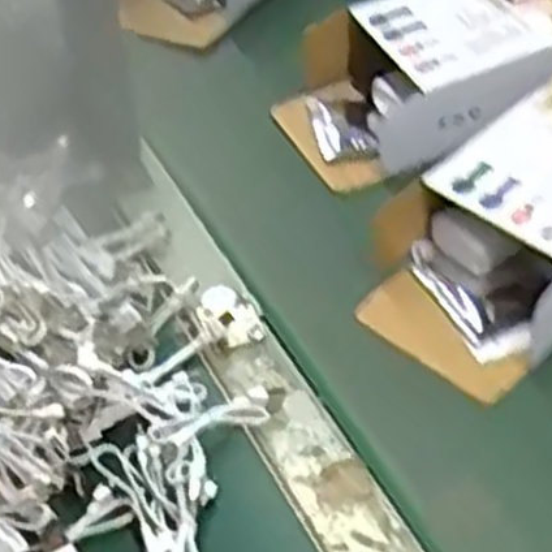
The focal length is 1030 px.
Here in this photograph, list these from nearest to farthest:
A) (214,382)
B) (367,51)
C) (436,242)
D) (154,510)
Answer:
1. (154,510)
2. (214,382)
3. (436,242)
4. (367,51)

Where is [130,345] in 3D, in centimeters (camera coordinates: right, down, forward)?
(-7.6, 3.7, 53.7)

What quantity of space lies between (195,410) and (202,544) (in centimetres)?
6.9

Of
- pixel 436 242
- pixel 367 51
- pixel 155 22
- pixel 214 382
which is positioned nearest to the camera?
pixel 214 382

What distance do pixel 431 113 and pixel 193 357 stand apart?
0.229 metres

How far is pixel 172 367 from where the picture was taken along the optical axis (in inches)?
20.85

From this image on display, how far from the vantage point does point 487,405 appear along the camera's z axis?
0.543 meters

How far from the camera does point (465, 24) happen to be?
66.6cm

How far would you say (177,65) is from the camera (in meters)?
0.736

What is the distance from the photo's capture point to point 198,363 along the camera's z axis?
1.756ft

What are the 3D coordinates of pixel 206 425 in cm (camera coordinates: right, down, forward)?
(-3.4, 7.2, 49.4)

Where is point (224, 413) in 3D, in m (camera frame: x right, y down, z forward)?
(-0.025, 0.067, 0.500)

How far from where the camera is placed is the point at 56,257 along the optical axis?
19.66 inches

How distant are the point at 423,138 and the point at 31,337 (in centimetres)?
29.4

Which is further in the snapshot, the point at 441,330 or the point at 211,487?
the point at 441,330

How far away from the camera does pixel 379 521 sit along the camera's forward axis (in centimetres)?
47.8

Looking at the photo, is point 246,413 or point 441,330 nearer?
point 246,413

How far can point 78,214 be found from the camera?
607 millimetres

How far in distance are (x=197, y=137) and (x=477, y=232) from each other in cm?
25.8

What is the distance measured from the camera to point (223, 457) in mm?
504

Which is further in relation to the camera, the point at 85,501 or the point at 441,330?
the point at 441,330

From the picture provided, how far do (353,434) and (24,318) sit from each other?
0.564ft

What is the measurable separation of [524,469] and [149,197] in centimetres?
27.4
